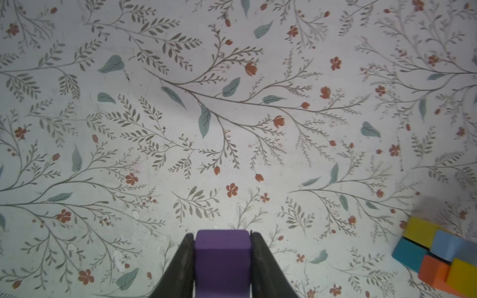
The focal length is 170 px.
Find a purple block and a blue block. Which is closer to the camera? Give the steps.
Purple block: pixel (222, 246), depth ≈ 8.1 cm
Blue block: pixel (408, 253), depth ≈ 22.5 cm
Depths: 8.1 < 22.5
Closer: purple block
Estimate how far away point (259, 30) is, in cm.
22.0
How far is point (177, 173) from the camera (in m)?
0.21
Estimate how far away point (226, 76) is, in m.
0.22
